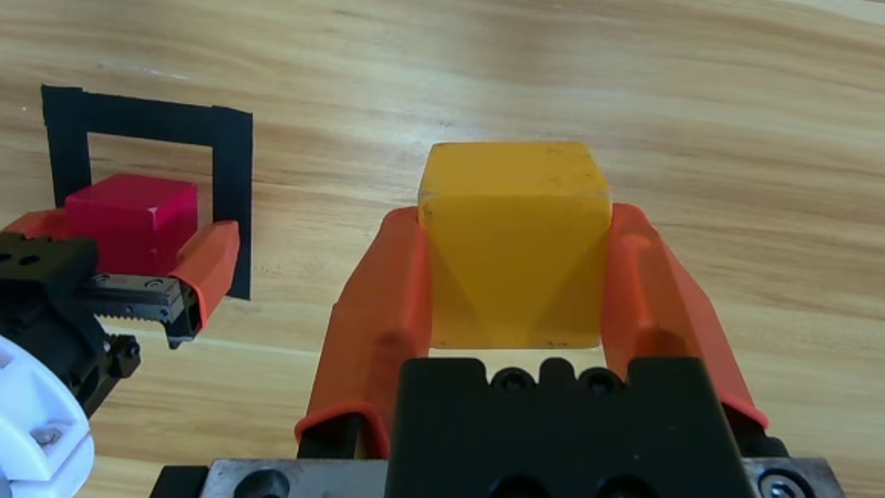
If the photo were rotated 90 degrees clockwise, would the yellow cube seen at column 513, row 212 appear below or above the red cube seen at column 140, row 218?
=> below
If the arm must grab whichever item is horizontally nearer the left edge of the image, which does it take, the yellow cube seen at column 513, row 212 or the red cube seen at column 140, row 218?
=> the red cube
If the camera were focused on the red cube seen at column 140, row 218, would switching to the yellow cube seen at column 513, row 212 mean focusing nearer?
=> yes
